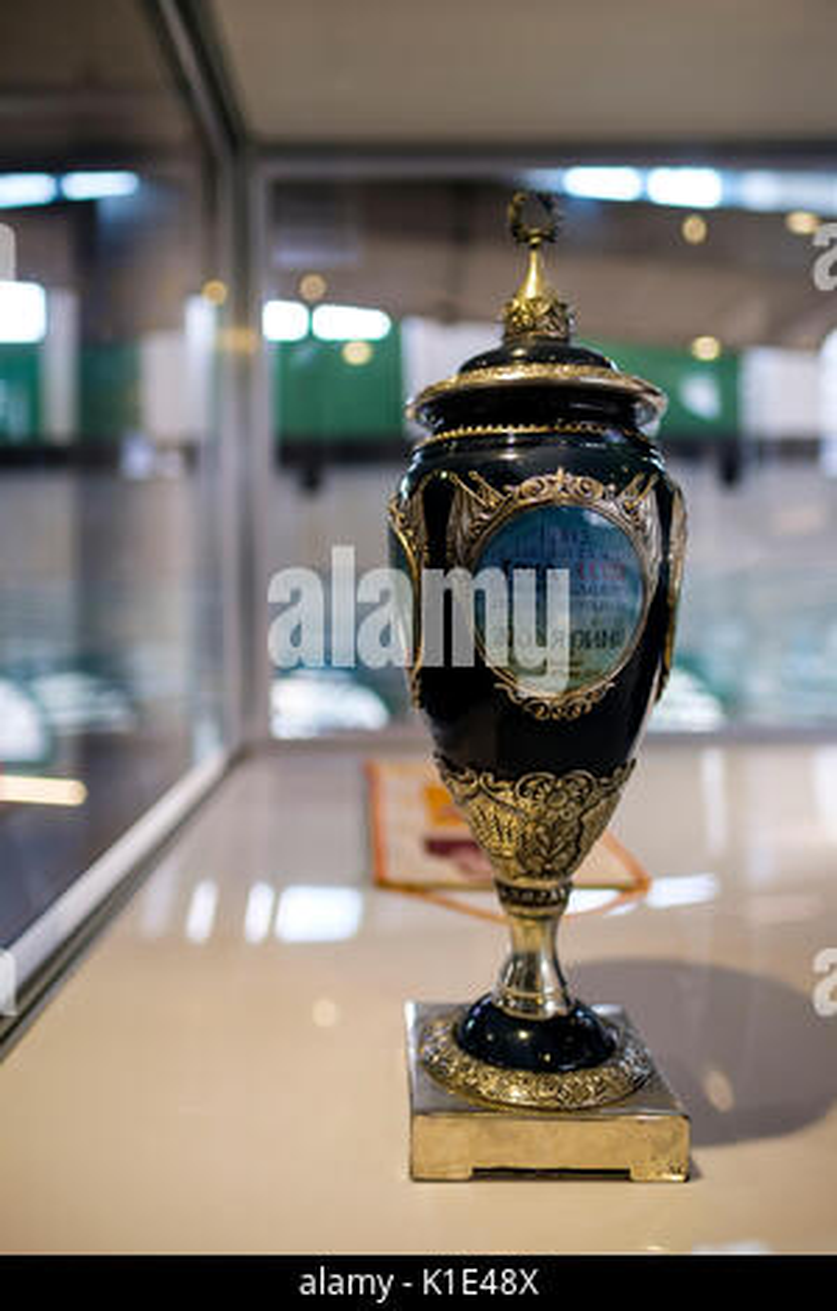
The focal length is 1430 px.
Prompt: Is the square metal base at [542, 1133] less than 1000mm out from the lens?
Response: Yes.

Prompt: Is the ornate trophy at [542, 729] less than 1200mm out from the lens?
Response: Yes.

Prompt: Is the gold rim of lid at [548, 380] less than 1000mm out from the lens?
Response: Yes.

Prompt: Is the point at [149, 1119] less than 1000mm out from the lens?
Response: Yes.

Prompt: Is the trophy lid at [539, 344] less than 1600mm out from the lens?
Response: Yes.

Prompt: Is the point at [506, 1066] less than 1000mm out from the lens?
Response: Yes.

